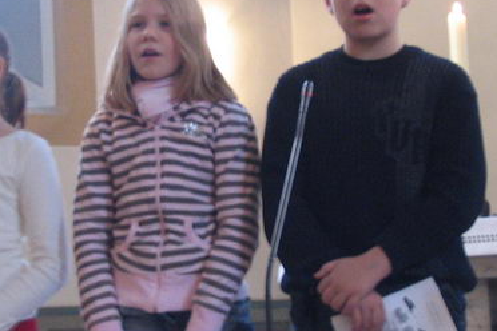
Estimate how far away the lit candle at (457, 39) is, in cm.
462.9
